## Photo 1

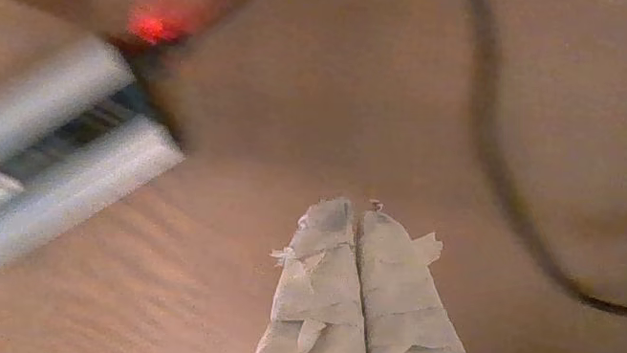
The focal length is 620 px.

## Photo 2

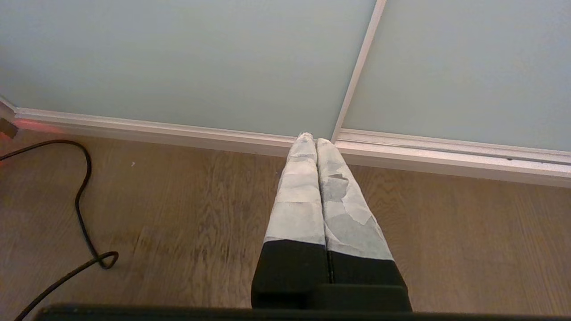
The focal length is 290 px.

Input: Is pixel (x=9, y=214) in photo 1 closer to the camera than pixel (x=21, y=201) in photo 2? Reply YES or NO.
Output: YES
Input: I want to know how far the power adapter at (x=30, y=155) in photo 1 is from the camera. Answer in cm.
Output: 49.3 cm
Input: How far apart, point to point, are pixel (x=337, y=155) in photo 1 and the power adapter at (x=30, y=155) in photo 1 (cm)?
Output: 25.6 cm
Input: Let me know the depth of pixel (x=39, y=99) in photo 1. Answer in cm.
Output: 49.0 cm
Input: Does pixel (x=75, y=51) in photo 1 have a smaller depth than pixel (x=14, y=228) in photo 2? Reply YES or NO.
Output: YES
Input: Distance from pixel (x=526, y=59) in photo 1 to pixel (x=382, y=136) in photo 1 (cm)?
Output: 14.0 cm
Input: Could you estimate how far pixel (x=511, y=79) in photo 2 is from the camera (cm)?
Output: 52.3 cm
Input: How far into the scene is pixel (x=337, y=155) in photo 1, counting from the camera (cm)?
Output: 56.2 cm
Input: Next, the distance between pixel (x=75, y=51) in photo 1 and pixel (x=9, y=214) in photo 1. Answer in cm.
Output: 14.9 cm
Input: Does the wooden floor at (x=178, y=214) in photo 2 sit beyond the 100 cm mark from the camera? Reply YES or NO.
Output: NO
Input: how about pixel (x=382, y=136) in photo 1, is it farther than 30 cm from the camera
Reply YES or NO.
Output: YES
